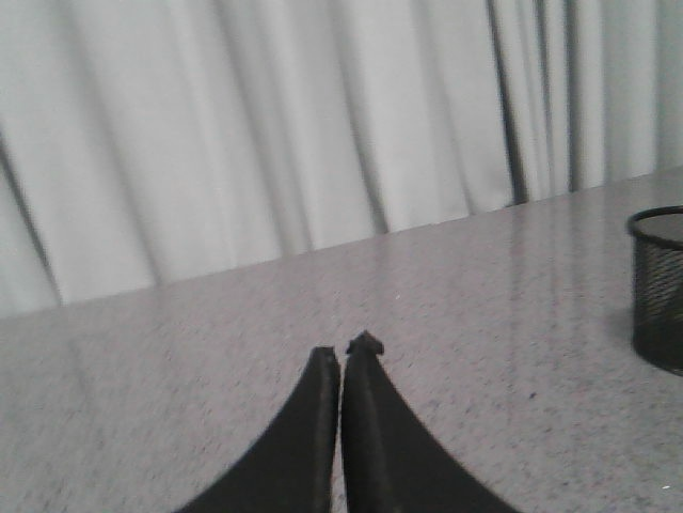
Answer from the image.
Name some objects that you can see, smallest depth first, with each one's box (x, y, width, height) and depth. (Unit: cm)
- black mesh cup: [628, 206, 55, 169], 39.6 cm
- white curtain: [0, 0, 683, 315], 61.9 cm

